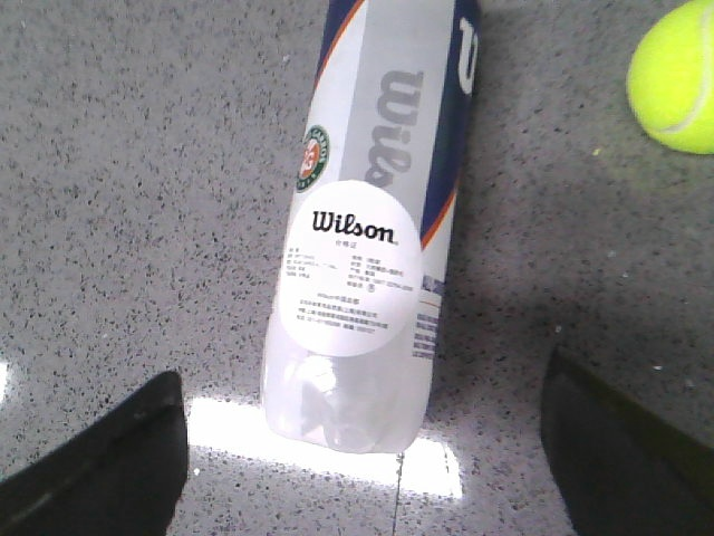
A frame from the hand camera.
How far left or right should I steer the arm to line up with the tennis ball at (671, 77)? 11.6 centimetres to the right.
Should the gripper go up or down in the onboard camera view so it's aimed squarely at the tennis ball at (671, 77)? Up.
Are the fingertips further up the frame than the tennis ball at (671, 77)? No.
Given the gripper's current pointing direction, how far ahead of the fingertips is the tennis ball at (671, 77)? Approximately 11.5 centimetres.
